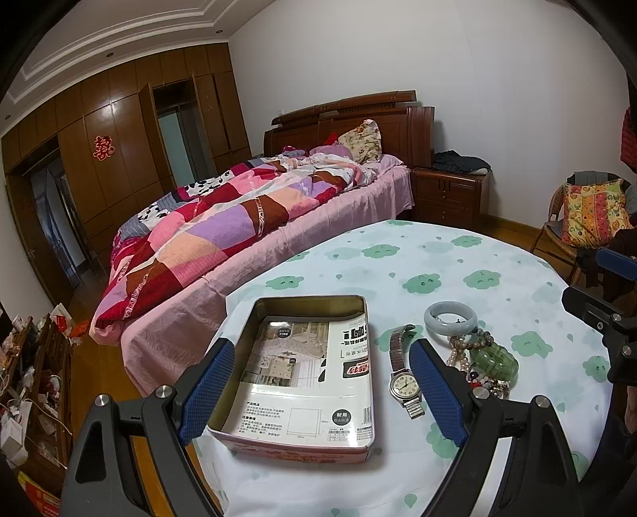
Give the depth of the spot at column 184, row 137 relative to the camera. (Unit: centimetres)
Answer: around 301 centimetres
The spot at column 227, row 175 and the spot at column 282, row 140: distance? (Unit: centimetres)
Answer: around 86 centimetres
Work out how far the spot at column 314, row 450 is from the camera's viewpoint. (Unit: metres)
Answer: around 0.16 metres
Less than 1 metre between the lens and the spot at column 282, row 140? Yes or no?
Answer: no
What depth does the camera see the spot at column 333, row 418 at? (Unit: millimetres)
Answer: around 218 millimetres
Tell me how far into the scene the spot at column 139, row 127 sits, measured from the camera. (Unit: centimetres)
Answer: around 201 centimetres
